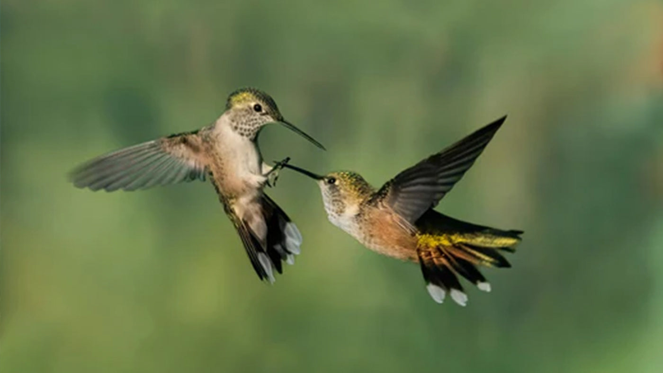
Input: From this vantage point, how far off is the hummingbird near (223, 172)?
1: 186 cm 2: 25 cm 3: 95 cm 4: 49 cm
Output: 4
